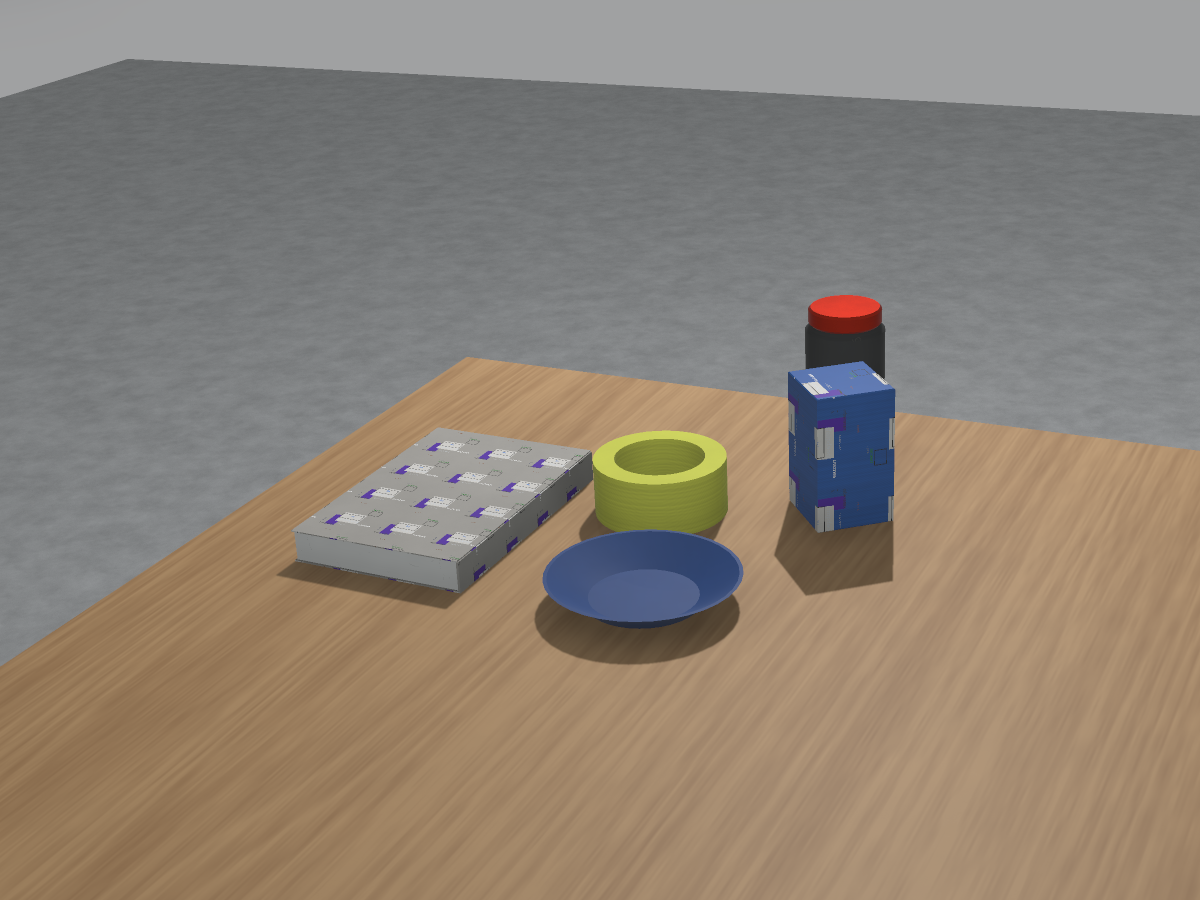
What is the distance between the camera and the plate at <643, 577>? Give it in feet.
4.7

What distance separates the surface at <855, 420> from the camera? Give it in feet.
4.8

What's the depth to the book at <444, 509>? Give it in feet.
4.9

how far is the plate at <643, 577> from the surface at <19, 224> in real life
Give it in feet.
13.8

